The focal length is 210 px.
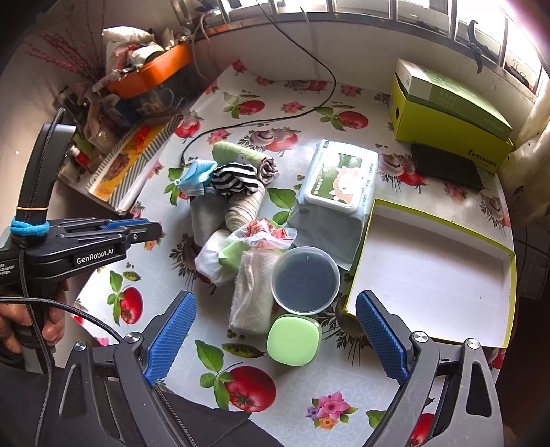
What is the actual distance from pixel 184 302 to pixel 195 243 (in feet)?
0.762

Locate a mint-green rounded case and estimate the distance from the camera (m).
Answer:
[294,338], 0.180 m

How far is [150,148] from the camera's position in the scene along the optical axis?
445mm

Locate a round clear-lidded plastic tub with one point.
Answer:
[305,280]

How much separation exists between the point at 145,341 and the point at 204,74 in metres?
0.709

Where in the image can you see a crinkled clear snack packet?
[264, 232]

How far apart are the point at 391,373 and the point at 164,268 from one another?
338mm

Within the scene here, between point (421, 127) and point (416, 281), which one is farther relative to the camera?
point (421, 127)

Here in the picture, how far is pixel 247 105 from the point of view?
1.514ft

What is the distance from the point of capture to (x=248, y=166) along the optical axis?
0.252 metres

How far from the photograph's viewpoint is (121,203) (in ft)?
1.363

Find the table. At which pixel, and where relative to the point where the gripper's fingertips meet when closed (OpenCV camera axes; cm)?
[309, 395], offset (4.1, 15.8, 6.9)

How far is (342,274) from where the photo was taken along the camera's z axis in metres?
0.254

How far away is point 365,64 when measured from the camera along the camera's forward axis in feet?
1.134

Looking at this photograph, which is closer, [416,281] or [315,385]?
[315,385]

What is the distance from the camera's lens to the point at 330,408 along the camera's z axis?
0.603 feet

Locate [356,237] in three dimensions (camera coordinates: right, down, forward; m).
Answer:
(0.092, 0.004, 0.224)

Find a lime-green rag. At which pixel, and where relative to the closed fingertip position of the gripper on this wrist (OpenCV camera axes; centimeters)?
(233, 252), offset (-4.9, -1.4, 11.6)

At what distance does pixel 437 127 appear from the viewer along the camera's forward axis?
262mm

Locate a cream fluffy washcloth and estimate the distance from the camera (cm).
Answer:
(252, 295), 23.0 cm

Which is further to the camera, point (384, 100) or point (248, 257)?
point (384, 100)

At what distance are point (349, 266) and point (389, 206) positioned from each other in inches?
3.99

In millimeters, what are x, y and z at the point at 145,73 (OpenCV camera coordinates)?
(-342, -423, 356)
